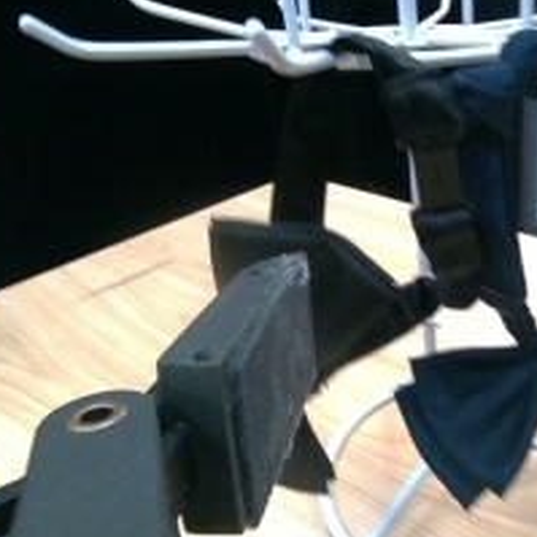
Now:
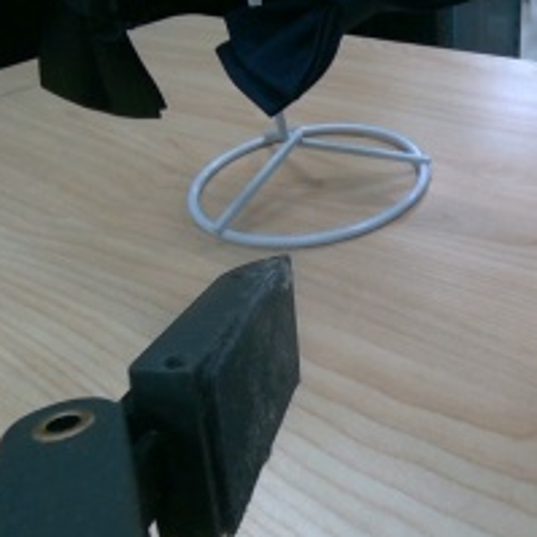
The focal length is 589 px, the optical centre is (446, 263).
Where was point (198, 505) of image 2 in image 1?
on the gripper
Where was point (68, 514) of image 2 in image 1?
on the gripper
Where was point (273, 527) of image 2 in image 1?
out of view
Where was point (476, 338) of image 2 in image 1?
out of view
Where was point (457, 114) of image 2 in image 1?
out of view
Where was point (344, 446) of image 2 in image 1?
out of view
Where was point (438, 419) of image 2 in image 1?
out of view
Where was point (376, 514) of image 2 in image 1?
out of view
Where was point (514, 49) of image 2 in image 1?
out of view
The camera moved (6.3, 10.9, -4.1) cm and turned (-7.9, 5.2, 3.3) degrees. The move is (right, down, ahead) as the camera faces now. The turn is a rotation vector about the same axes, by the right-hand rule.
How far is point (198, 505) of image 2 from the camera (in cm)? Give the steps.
Match in image 1: it moves with the camera, so can't triangulate
Depth by eye ~ 6.9 cm
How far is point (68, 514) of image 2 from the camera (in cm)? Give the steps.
Match in image 1: it moves with the camera, so can't triangulate
Depth by eye ~ 5.1 cm
